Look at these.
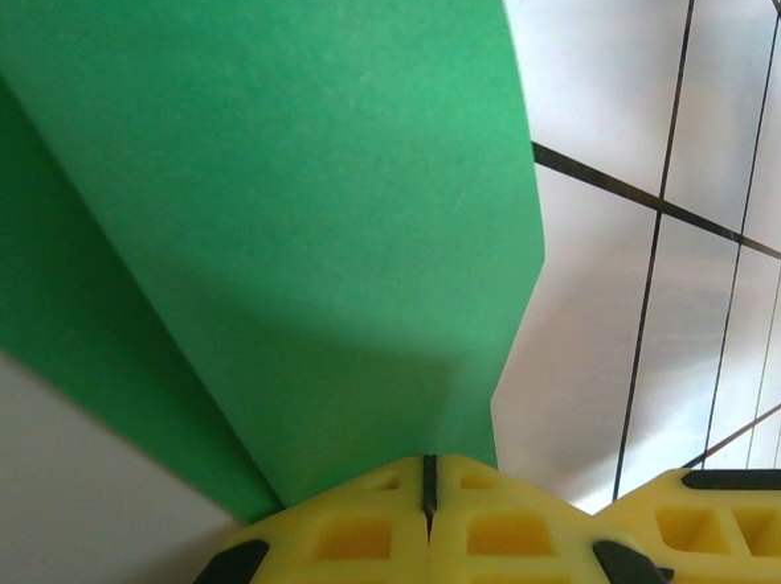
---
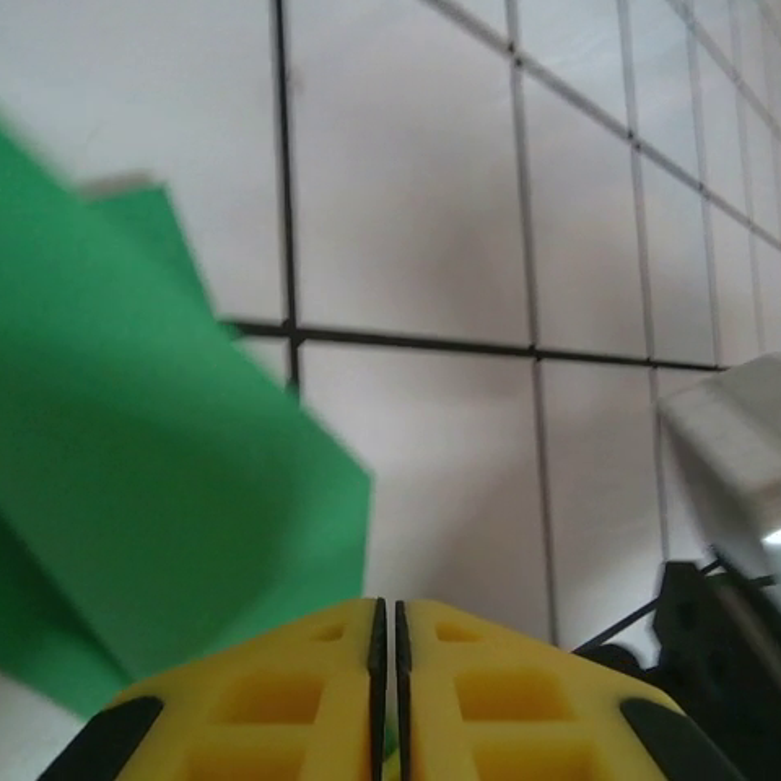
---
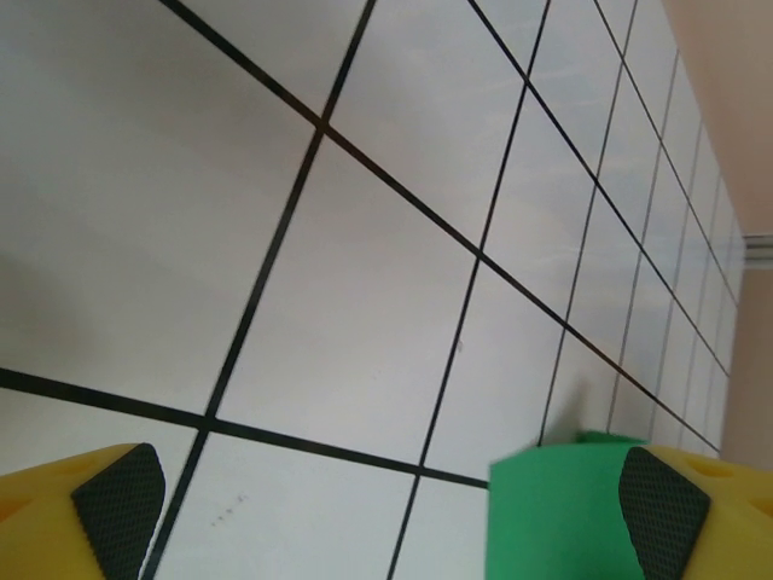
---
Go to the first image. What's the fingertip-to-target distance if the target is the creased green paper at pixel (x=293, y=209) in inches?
2.2
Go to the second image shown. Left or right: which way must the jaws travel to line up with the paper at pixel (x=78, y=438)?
left
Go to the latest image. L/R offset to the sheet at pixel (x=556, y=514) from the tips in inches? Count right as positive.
+3.6
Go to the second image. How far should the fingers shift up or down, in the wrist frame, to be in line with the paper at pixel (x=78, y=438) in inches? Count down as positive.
-1.0
